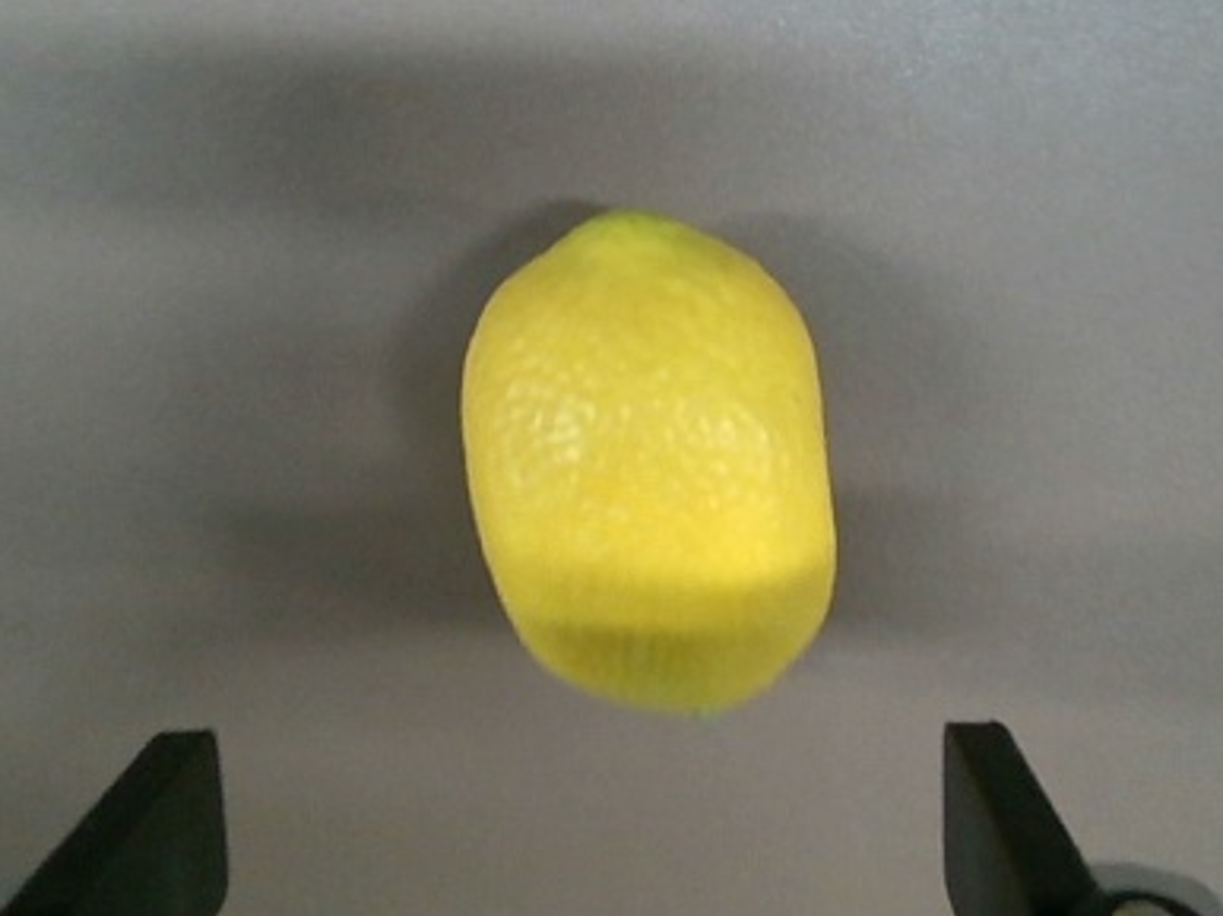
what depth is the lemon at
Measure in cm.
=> Roughly 17.7 cm.
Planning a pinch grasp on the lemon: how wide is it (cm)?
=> The lemon: about 5.5 cm.
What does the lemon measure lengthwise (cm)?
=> close to 7.9 cm
